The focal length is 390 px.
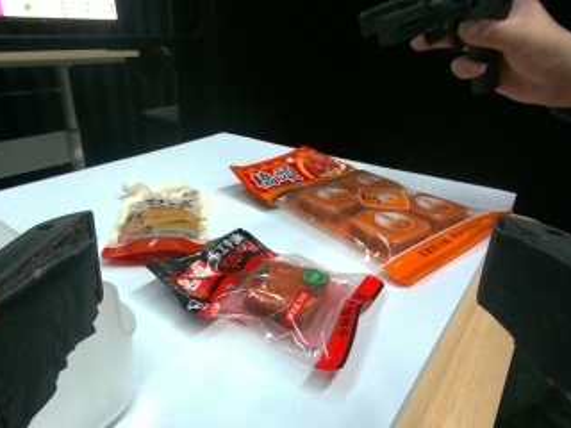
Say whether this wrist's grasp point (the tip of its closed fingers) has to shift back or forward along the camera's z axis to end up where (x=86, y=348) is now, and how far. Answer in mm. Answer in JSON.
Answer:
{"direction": "forward", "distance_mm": 50}

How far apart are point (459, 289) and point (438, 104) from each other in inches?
33.65

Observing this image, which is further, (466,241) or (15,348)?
(466,241)

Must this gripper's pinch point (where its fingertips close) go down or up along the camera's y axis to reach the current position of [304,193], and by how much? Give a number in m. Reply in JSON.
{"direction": "up", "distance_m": 0.031}

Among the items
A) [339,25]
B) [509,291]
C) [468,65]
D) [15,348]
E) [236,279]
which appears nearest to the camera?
[15,348]

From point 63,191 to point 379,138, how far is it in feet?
3.111

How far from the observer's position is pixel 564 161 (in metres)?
0.896

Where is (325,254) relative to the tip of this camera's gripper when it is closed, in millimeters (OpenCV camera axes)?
(36, 29, 244)

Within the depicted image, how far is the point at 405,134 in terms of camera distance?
3.731 feet

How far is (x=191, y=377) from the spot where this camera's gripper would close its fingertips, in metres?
0.148

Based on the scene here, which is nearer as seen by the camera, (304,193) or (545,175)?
(304,193)

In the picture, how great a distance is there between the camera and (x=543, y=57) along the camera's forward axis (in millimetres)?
348

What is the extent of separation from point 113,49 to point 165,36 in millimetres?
200

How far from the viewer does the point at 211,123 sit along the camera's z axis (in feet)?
5.273

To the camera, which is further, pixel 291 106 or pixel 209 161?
pixel 291 106

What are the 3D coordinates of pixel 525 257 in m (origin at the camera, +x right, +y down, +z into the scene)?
(0.048, 0.009, 0.082)

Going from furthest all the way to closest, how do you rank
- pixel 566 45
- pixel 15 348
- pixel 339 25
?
pixel 339 25 → pixel 566 45 → pixel 15 348

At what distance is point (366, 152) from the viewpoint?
124.1 cm

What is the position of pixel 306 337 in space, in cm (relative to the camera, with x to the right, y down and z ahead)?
(1.2, 7.7, 24.3)

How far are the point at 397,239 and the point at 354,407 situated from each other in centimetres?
17.6

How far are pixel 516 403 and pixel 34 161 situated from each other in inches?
76.13

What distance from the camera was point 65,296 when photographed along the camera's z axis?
0.237 ft

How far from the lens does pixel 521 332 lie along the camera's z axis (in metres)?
0.084

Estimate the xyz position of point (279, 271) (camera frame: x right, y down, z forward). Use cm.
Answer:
(-0.5, 4.2, 28.5)

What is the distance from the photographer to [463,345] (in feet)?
0.947

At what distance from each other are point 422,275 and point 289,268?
0.116 meters

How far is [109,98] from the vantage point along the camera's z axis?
2265 millimetres
